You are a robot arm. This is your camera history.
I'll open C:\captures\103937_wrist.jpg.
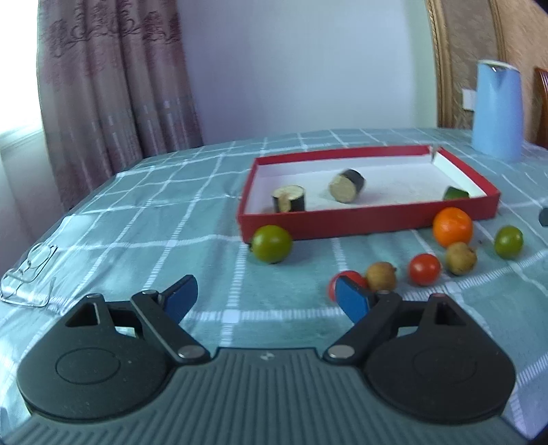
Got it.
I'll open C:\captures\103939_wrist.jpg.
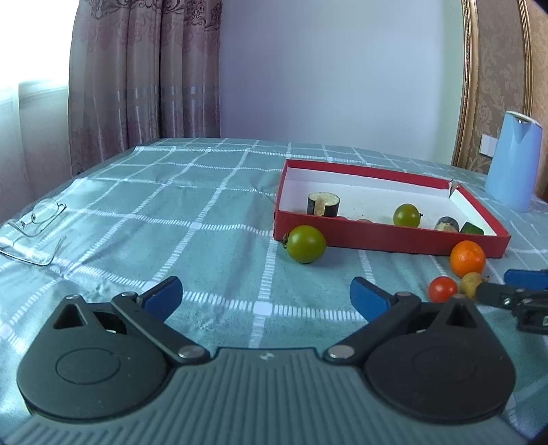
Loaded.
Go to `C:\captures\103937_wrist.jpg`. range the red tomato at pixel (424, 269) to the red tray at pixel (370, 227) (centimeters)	7.9
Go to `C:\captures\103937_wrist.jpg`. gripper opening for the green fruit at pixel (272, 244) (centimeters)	3.5
